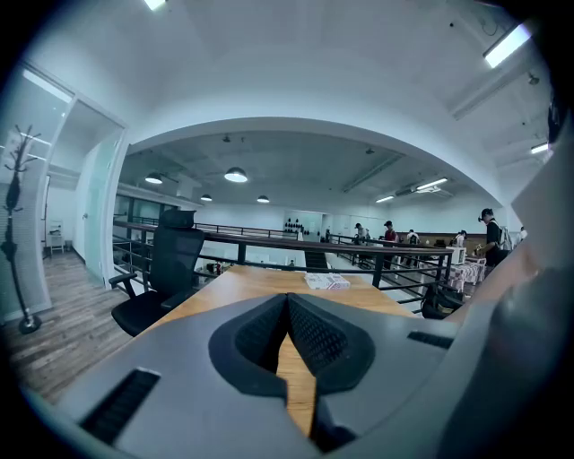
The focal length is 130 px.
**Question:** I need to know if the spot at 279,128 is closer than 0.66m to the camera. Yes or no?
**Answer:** No

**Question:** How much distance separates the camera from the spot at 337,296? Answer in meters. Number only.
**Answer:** 0.73

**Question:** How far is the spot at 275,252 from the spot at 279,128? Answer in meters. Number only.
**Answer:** 6.48

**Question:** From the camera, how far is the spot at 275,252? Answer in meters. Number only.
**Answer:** 7.33

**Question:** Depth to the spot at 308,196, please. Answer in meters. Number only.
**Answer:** 7.02

